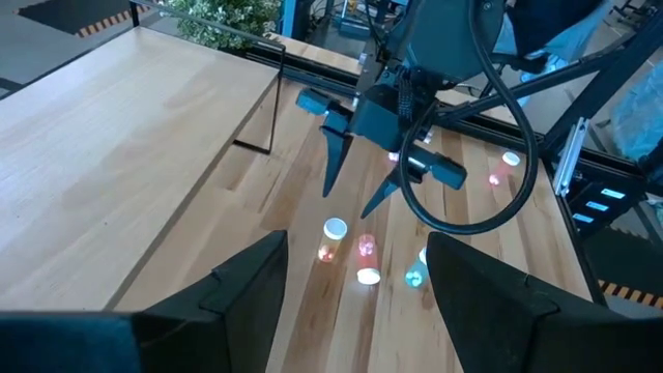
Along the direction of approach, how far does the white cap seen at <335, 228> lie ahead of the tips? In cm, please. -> 25.7
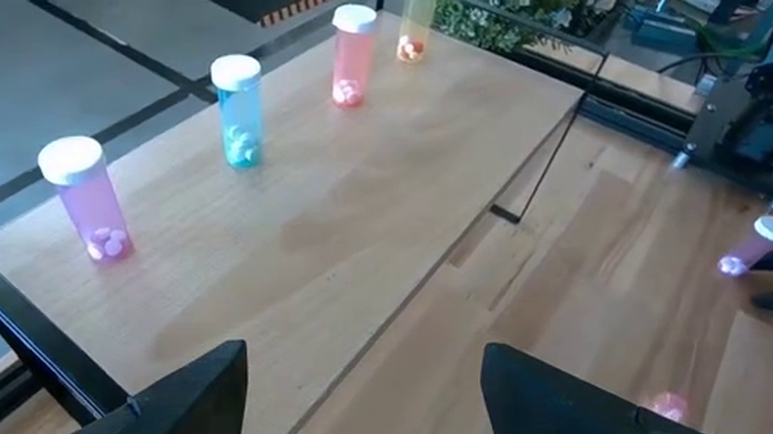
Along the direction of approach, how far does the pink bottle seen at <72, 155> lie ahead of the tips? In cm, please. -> 12.4
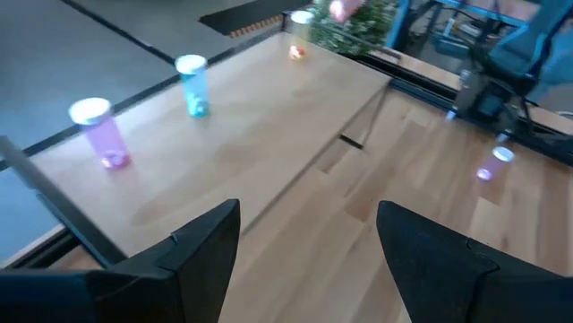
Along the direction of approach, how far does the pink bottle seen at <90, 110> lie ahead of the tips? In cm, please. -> 12.6
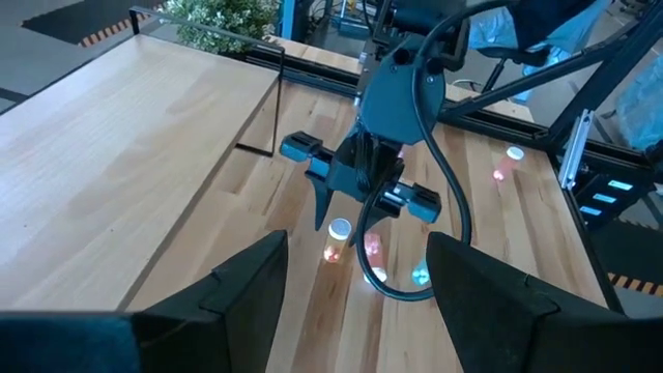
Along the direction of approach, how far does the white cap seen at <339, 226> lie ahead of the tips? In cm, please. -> 25.9
